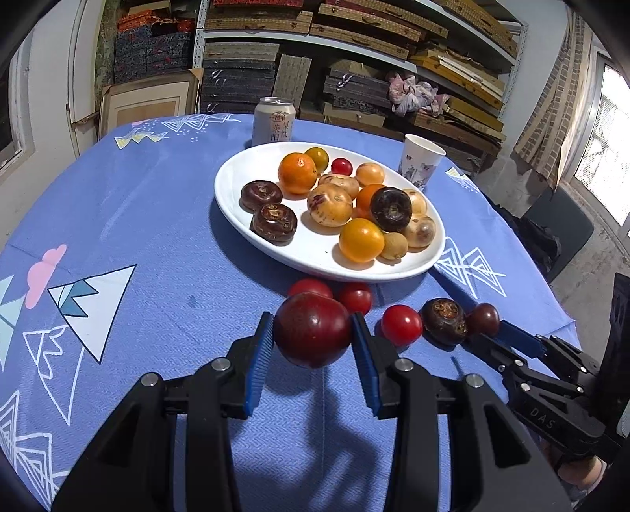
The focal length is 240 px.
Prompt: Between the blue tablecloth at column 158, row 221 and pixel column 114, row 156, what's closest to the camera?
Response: blue tablecloth at column 158, row 221

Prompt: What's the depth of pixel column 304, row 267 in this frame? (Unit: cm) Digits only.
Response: 16.3

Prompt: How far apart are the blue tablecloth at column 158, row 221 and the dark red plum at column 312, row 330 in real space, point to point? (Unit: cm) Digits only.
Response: 20.8

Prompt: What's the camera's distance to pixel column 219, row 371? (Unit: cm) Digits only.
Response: 7.1

